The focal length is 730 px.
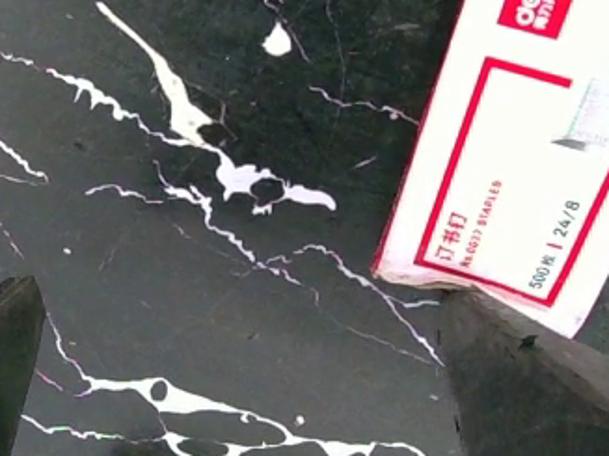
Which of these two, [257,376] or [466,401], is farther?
[257,376]

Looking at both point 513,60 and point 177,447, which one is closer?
point 513,60

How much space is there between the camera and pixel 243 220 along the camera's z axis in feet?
0.53

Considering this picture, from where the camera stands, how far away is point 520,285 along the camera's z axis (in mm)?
139

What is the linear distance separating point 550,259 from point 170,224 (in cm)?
8.1

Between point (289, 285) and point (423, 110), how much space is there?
50 mm

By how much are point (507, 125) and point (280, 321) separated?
0.07 m

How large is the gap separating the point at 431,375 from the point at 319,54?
0.07 meters

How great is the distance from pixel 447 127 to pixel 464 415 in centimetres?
5.2

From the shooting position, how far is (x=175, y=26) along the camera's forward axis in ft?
0.47

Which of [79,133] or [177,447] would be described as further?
[177,447]

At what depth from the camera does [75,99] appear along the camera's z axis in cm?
15.8

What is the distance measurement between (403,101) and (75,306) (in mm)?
99

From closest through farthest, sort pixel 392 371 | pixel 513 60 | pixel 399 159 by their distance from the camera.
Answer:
pixel 513 60
pixel 399 159
pixel 392 371

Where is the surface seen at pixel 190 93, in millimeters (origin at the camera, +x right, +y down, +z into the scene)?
(-24, -28, 150)

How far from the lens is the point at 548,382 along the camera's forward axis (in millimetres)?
99

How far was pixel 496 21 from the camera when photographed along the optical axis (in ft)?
0.39

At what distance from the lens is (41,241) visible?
177 millimetres

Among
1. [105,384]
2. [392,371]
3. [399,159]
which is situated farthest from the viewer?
[105,384]

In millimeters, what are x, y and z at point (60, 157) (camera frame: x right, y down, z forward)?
(-57, -17, 165)

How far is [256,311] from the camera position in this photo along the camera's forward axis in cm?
17.0

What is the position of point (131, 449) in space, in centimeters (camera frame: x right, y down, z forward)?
(-4.8, 6.1, 20.0)

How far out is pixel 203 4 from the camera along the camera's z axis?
0.464ft
